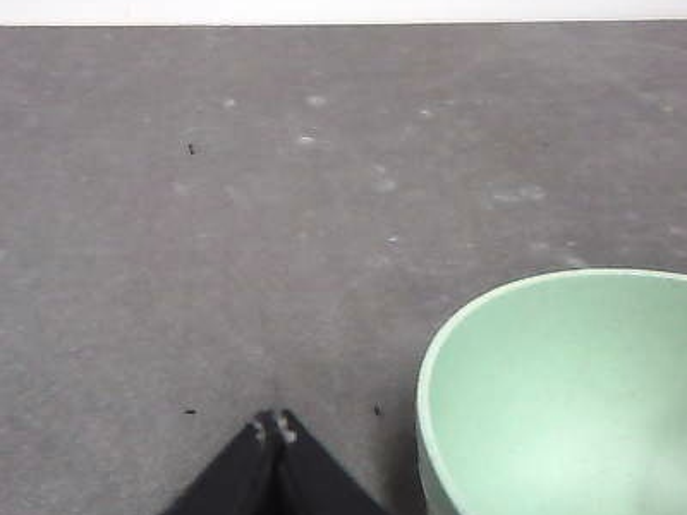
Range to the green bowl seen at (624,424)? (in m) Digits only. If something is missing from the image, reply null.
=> 0.277
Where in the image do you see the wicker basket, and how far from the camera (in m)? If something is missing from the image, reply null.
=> null
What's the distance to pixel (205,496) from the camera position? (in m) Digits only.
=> 0.096
